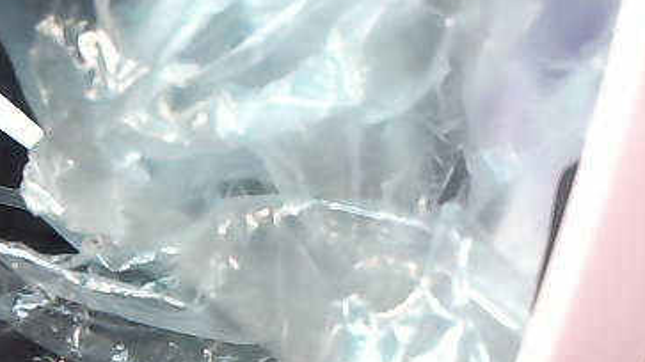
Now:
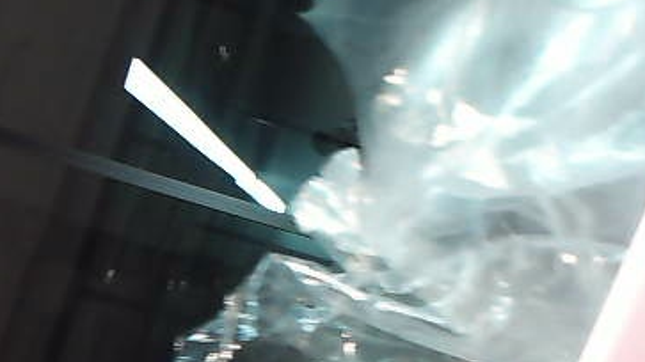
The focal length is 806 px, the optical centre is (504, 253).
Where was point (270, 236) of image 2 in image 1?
hidden
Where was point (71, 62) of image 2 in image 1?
out of view
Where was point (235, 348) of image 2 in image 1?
out of view
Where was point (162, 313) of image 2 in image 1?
out of view
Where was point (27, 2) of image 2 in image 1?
out of view
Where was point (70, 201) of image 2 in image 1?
out of view
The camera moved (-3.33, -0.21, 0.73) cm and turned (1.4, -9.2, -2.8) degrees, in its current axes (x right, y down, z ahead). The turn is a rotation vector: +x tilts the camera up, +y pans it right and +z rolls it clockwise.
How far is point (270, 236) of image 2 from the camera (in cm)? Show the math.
Match in image 1: hidden, so can't triangulate
Estimated depth ≈ 304.3 cm
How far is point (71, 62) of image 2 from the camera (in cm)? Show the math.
Match in image 1: out of view, so can't triangulate
Estimated depth ≈ 317.0 cm
